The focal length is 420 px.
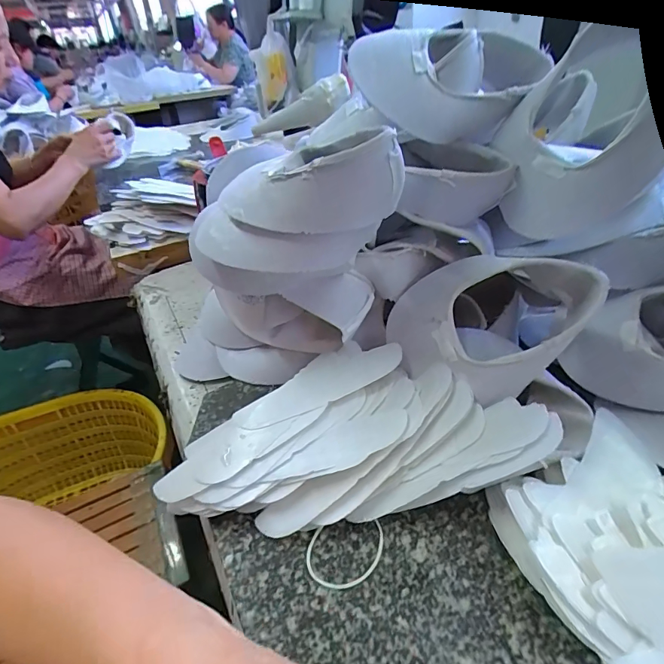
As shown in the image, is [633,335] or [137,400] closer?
[633,335]

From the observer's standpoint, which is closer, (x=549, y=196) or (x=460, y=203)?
(x=549, y=196)

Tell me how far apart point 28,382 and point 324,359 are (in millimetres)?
1778

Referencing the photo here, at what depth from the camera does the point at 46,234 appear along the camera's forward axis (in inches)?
42.05

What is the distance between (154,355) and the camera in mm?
564

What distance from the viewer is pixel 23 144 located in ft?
4.37

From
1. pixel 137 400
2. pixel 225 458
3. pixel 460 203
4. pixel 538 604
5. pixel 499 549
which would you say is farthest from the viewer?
pixel 137 400

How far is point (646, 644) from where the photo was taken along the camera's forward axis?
0.23 metres

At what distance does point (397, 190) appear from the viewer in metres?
0.32

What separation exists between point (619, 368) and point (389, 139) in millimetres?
279

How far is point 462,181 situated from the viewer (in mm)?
368

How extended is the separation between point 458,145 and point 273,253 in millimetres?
199

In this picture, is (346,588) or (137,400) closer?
(346,588)

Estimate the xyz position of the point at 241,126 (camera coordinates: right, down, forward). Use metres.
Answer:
(-0.259, -0.585, 1.195)

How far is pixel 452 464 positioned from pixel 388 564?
85 millimetres

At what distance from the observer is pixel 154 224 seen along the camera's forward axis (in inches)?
29.92

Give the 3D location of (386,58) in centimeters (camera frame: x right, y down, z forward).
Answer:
(4.7, -23.4, 35.8)

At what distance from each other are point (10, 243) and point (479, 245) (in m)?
1.04

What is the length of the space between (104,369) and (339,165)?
1.47 m

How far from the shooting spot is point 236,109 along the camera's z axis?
254.4 cm

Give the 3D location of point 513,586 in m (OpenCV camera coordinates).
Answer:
(0.122, 0.170, 0.280)

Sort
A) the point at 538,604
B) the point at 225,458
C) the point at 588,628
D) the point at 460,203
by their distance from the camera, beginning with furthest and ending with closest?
the point at 460,203 → the point at 225,458 → the point at 538,604 → the point at 588,628

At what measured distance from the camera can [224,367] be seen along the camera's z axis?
19.28 inches
